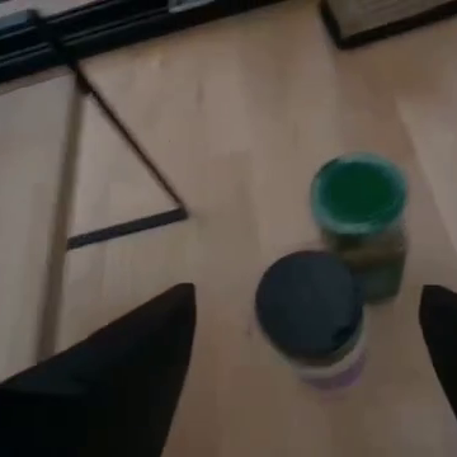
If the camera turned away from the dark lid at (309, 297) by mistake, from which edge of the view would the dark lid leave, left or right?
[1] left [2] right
2
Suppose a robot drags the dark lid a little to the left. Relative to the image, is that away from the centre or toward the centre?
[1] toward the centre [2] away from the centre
1
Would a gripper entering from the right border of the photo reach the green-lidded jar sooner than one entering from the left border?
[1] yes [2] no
1
